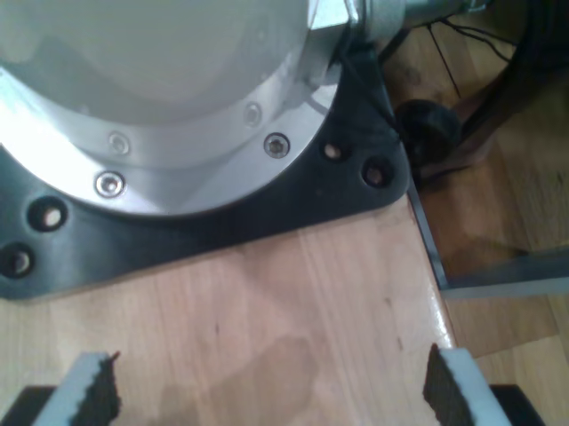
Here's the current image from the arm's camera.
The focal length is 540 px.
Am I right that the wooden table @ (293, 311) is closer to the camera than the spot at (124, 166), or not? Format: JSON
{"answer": false}
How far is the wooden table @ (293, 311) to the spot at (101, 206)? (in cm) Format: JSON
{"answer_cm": 7.3}
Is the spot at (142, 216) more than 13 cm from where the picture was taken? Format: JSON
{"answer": true}
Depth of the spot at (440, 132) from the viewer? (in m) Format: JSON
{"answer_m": 0.197}
